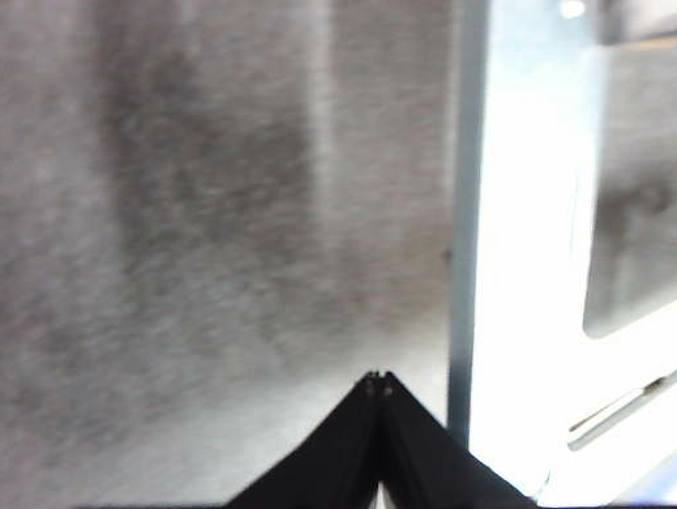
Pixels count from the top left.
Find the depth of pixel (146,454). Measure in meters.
0.120 meters

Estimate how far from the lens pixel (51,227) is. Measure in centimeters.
10.0 centimeters

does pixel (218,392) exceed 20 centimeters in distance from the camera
No

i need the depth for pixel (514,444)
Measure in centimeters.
14.3 centimeters

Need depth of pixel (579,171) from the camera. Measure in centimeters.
13.6 centimeters

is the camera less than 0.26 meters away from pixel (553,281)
Yes

